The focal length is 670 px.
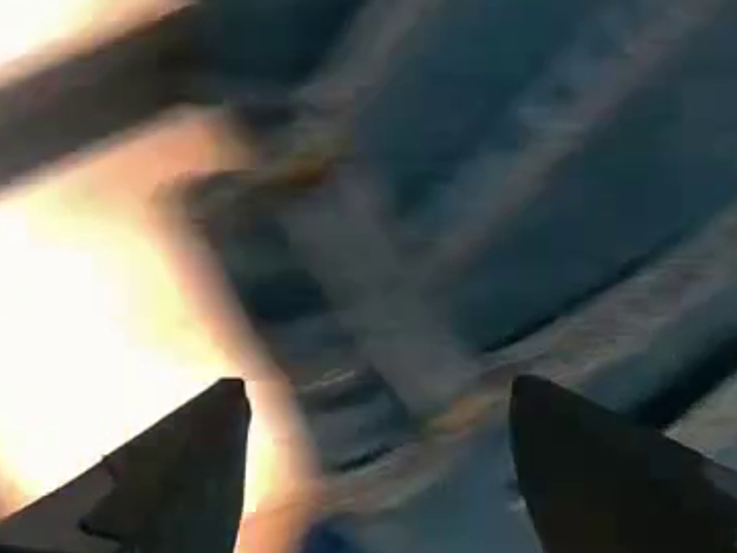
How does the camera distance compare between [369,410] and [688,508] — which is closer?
[688,508]

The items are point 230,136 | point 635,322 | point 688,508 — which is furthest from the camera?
point 635,322

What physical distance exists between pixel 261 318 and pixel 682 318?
0.134 meters

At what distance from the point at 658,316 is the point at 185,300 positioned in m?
0.145

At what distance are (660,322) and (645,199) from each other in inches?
1.67

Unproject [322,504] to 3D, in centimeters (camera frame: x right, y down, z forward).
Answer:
(-1.5, 7.1, 20.3)

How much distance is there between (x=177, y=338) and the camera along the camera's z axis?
170 millimetres

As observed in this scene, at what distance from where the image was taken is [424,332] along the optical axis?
7.52 inches

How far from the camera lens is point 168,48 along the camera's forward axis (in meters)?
0.144

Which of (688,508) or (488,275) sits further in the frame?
(488,275)

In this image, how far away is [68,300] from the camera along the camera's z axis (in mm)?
157

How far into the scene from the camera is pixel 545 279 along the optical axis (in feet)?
0.644

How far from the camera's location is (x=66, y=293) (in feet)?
0.513

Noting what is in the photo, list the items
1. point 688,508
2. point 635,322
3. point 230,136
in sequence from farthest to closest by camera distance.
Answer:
point 635,322, point 230,136, point 688,508

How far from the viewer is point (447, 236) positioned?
0.182 metres

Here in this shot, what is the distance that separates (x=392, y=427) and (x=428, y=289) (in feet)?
0.147

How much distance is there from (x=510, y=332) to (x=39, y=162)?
0.135m

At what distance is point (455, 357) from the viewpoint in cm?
19.7

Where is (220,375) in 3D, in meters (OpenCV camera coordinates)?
(-0.040, 0.027, 0.177)

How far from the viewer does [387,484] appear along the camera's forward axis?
207 millimetres

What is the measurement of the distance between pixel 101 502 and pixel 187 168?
4.17 inches

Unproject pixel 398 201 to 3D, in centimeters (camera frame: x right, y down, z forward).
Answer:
(0.7, -1.9, 17.4)
